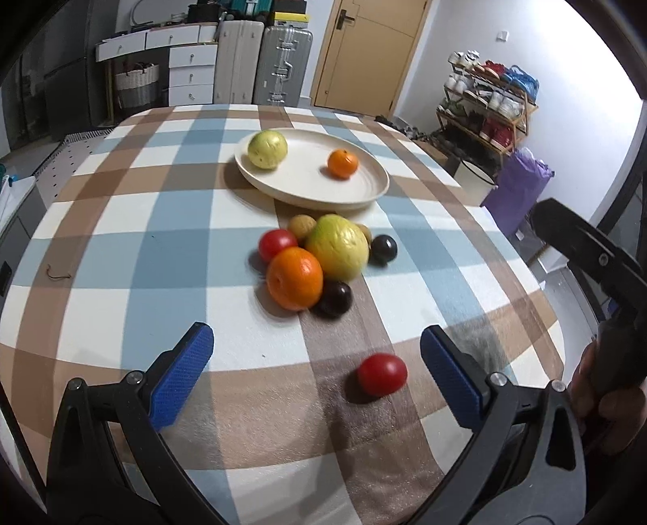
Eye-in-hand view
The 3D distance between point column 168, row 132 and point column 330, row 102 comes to 2.30m.
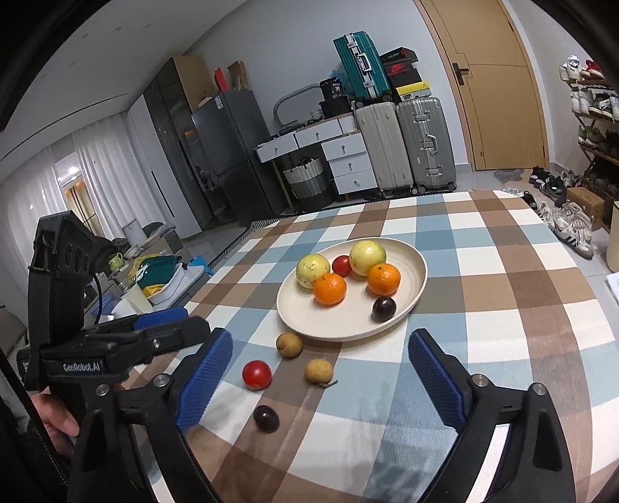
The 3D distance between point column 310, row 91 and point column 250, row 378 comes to 2.42m.
